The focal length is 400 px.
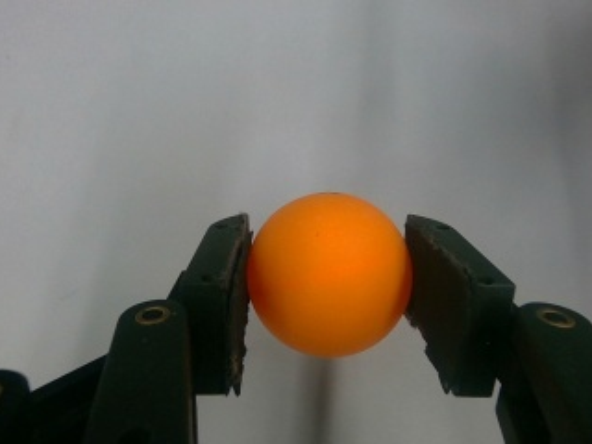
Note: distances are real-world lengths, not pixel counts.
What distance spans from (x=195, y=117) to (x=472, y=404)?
0.539 feet

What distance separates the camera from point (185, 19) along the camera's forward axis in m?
0.211

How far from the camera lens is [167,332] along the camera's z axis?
0.207 ft

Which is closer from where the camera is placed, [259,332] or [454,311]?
[454,311]

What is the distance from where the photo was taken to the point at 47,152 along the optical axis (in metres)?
0.186

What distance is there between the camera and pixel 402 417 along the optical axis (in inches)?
5.47

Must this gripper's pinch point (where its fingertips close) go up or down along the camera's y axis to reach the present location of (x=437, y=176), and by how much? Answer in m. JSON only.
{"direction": "up", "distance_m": 0.027}

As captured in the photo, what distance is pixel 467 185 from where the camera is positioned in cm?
16.9

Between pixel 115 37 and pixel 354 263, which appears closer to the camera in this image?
pixel 354 263

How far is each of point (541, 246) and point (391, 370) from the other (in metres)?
0.077

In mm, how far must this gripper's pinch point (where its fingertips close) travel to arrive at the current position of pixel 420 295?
35

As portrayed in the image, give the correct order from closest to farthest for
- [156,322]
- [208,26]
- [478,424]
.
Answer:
[156,322] → [478,424] → [208,26]

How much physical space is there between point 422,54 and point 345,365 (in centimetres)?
14.9

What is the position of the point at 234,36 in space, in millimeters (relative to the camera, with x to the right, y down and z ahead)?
(-32, -96, 205)

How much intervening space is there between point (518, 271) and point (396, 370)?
0.202 feet

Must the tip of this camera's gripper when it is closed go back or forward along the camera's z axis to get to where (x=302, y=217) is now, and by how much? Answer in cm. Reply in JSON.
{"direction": "back", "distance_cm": 3.5}

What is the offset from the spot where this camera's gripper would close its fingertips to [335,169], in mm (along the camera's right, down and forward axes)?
(9, -30, 62)

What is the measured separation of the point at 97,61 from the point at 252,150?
9.9 cm

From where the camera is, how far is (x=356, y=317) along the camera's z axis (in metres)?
0.074

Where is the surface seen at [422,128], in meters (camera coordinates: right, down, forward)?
(0.057, -0.042, 0.180)

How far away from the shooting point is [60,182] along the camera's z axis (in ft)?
0.590

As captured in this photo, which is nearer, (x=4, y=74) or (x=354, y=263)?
(x=354, y=263)

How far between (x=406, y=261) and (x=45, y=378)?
144 millimetres

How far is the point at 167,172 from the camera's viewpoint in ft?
0.586

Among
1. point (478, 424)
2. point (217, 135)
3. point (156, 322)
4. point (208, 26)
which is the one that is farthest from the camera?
point (208, 26)

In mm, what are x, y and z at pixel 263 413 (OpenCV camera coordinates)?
(-11, 68, 142)

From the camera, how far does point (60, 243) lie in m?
0.169
